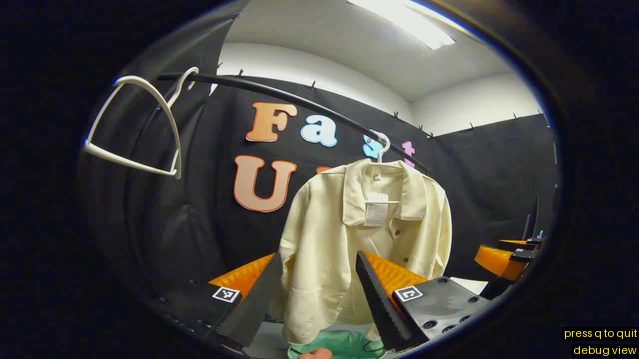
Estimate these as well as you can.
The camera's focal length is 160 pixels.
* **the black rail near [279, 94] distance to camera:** 23.1 cm.
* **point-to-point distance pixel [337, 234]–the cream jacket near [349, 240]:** 4.5 cm.
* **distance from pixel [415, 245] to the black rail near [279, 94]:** 44.4 cm.
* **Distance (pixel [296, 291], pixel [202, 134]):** 94.0 cm.
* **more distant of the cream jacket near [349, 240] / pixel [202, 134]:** Pixel [202, 134].
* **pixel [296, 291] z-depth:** 26.8 cm.
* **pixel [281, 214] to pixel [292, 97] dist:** 66.4 cm.
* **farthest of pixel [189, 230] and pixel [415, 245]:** Pixel [189, 230].
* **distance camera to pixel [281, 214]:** 78.2 cm.
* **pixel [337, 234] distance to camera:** 32.0 cm.
